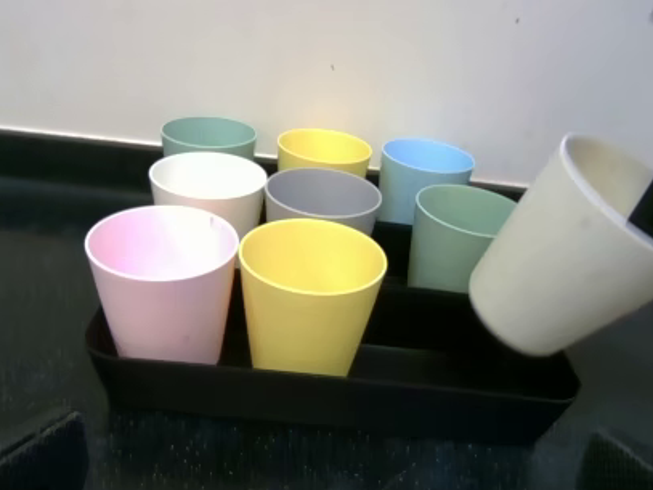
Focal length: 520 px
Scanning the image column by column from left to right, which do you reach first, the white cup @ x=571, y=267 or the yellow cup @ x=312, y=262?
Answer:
the yellow cup
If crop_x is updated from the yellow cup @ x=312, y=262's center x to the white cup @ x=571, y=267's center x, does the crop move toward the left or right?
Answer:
right
